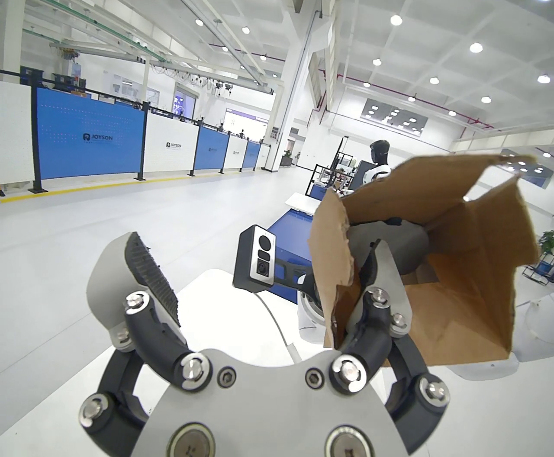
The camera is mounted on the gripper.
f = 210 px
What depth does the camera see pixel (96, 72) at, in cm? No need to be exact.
about 466 cm
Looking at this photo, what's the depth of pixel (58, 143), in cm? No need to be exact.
about 219 cm
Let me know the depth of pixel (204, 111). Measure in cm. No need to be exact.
about 616 cm
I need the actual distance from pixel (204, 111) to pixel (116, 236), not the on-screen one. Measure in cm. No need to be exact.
about 574 cm
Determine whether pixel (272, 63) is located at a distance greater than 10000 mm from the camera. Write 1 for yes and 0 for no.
0
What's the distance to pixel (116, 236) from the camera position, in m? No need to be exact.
about 1.86 m
